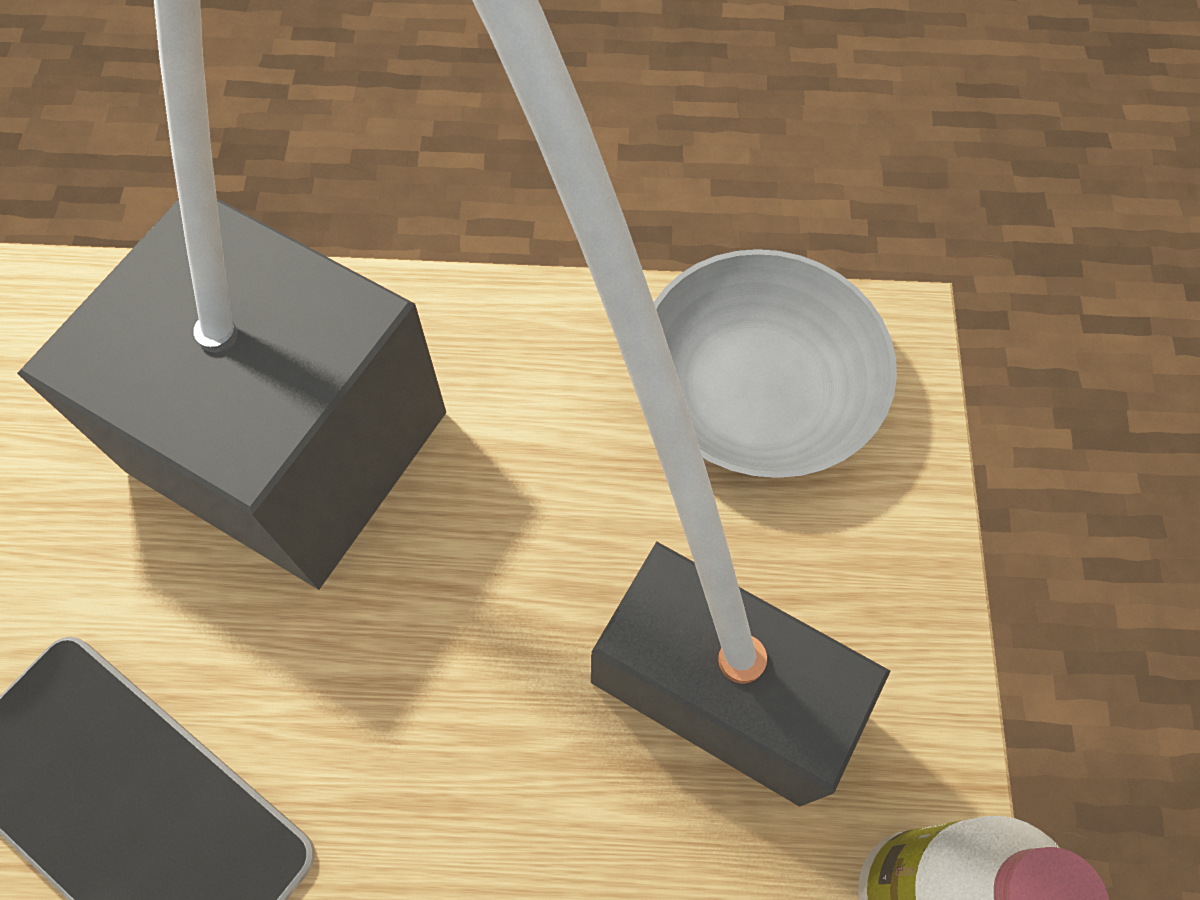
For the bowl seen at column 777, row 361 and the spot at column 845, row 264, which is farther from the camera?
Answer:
The spot at column 845, row 264
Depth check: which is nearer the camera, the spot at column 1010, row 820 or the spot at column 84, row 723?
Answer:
The spot at column 1010, row 820
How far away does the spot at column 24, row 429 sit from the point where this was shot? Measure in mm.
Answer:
About 507mm
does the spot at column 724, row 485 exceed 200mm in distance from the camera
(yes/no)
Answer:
Yes
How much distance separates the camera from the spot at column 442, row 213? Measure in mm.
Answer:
About 1439mm
